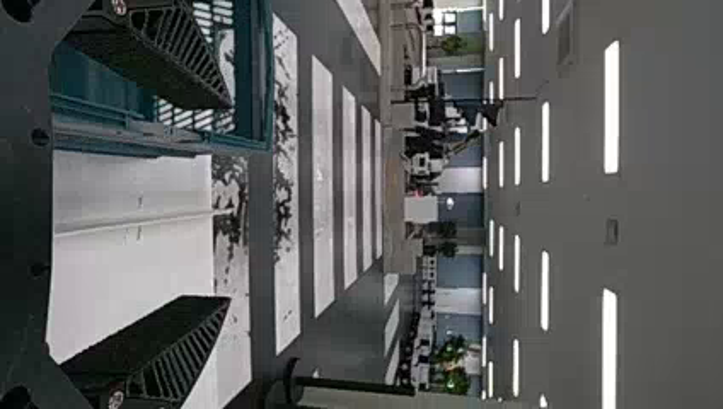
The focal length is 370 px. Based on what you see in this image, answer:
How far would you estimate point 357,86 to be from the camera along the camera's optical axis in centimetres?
465.2

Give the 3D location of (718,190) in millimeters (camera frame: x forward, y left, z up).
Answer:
(2204, -2145, 77)

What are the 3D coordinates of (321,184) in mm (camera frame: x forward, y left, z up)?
(3339, 362, 161)

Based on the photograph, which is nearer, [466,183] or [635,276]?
[635,276]

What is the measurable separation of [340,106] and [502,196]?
7.54m

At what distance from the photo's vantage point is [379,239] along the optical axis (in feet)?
20.11

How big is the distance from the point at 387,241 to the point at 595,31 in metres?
4.26

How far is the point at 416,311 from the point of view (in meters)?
13.07

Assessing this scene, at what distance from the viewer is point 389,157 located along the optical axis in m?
6.93

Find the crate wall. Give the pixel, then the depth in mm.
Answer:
(162, 135), 269 mm

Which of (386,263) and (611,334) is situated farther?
(386,263)

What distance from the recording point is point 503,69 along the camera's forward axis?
952.6cm

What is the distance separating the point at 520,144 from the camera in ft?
25.43

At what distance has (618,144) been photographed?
345.6cm

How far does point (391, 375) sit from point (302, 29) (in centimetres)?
677.2

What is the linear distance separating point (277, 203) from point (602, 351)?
3619 millimetres

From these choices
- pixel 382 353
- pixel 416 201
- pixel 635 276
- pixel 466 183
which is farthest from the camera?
pixel 466 183

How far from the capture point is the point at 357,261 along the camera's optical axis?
15.198 ft
